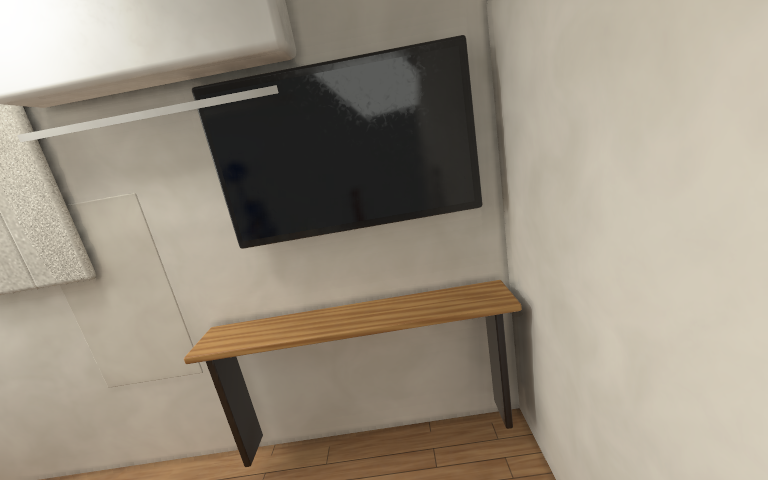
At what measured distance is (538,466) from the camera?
5.995 ft

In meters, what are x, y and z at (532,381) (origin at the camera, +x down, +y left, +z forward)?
(0.743, -0.779, 1.856)

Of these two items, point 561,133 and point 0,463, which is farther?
point 0,463

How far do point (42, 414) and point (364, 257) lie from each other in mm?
2258

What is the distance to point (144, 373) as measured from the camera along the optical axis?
2.109 metres

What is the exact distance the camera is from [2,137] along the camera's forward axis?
5.441ft

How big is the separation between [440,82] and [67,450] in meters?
3.148

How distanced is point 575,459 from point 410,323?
34.08 inches

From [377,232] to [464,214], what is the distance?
0.467 meters

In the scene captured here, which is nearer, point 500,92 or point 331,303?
point 500,92

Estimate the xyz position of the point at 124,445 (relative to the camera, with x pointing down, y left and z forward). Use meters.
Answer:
(1.316, 1.662, 2.266)

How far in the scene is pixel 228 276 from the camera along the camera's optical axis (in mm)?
1944

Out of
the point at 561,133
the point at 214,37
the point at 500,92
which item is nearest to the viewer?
the point at 561,133

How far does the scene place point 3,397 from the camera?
7.073 feet

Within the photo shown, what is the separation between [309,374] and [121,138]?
5.255ft

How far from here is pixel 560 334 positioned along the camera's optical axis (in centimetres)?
139.6

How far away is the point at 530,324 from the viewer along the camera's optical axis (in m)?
1.733

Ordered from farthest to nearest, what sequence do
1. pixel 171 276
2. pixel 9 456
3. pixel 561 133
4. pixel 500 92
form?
pixel 9 456
pixel 171 276
pixel 500 92
pixel 561 133

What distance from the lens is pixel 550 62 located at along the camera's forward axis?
1.115 meters

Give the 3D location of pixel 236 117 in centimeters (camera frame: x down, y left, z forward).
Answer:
(-54.9, 66.1, 158.5)

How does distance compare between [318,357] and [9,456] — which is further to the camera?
[9,456]

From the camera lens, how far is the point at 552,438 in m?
1.697

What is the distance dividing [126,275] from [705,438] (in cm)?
240.9
